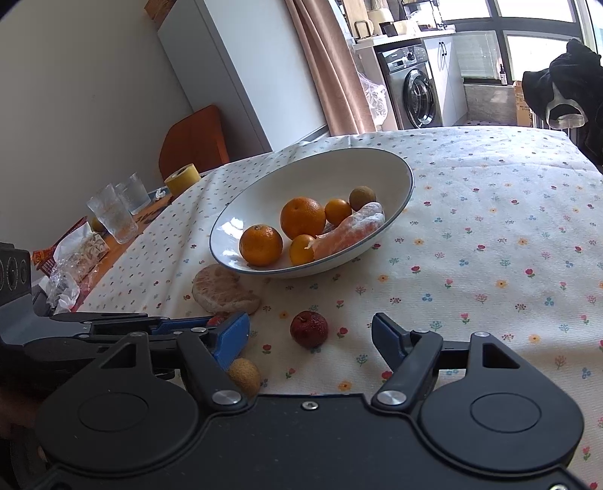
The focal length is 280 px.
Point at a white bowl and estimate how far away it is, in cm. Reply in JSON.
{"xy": [327, 176], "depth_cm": 32.8}
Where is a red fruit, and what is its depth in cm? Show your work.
Location: (308, 330)
Opposite edges: (296, 315), (323, 342)
Size in pixels = √((323 - 296)² + (342 - 315)²) = 38 px
Real size ≈ 2.5 cm
Distance = focal length · real size / size in pixels = 280 · 2.5 / 38 = 18.4 cm
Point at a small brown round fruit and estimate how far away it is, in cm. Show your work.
Location: (363, 194)
Opposite edges: (349, 203), (372, 190)
Size in pixels = √((372 - 349)² + (203 - 190)²) = 26 px
Real size ≈ 2.5 cm
Distance = focal length · real size / size in pixels = 280 · 2.5 / 26 = 26.9 cm
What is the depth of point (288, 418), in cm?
5.1
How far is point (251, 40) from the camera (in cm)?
84.0
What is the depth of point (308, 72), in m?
1.046
